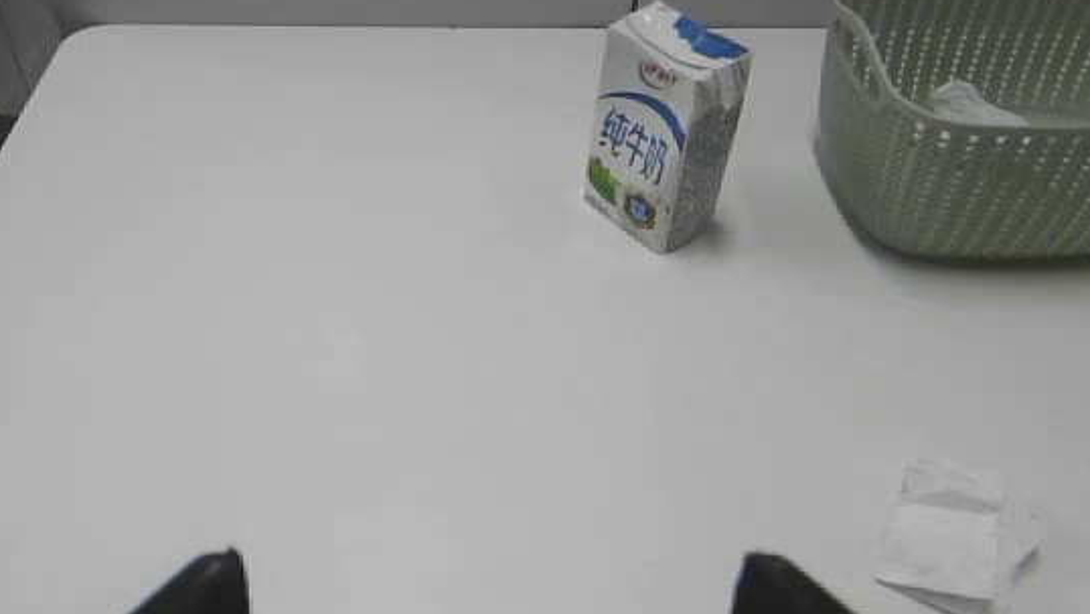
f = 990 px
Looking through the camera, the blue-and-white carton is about 18.2 inches away.
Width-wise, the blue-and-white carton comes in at 2.7 inches.
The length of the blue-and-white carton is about 4.4 inches.
